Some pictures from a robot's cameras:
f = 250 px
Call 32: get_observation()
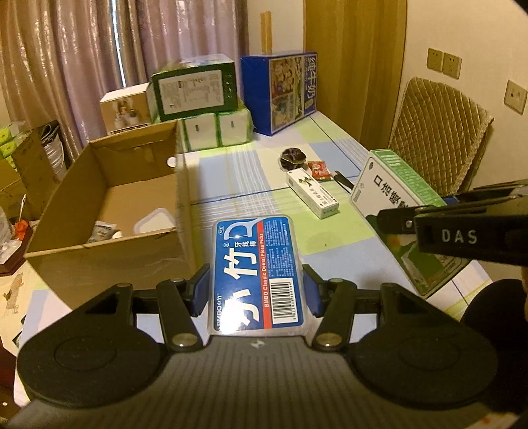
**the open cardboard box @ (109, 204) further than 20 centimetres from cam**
Yes.

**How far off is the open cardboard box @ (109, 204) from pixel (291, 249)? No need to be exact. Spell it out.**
Forty-nine centimetres.

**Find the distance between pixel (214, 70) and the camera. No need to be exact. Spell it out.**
Fifty-two centimetres.

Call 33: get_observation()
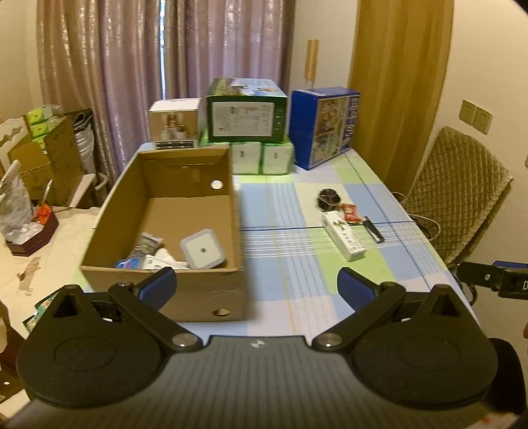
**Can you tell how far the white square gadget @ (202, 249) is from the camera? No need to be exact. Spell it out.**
Forty-two centimetres.

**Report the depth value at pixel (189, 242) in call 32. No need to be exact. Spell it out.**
Thirty-three centimetres.

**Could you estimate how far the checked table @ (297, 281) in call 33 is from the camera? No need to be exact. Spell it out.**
Forty-three centimetres.

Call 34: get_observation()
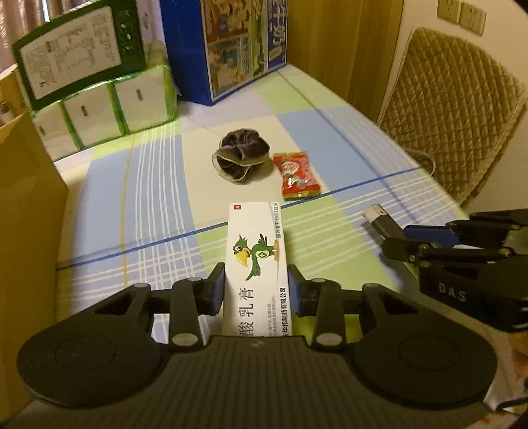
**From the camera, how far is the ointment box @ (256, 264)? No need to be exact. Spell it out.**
Fifteen centimetres.

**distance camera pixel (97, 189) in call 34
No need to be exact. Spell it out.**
Twenty-seven centimetres.

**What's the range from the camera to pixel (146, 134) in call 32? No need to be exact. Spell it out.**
Forty-eight centimetres.

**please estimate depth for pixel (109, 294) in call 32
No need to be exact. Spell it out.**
Eight centimetres.

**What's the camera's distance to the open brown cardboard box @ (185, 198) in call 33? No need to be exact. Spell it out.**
Sixty centimetres.

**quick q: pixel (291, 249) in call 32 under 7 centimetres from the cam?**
No.

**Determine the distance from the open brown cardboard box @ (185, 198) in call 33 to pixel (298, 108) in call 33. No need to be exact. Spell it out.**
Forty centimetres.

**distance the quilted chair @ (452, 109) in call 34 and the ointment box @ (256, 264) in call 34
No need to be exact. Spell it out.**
Seventy-four centimetres.

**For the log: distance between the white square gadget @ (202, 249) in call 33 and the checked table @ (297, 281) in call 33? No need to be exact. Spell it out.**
Eighteen centimetres.

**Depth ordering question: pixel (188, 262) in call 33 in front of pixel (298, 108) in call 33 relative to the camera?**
Yes.

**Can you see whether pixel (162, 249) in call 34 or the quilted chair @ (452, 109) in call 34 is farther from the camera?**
The quilted chair @ (452, 109) in call 34.

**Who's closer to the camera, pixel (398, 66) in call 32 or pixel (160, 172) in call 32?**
Pixel (160, 172) in call 32.

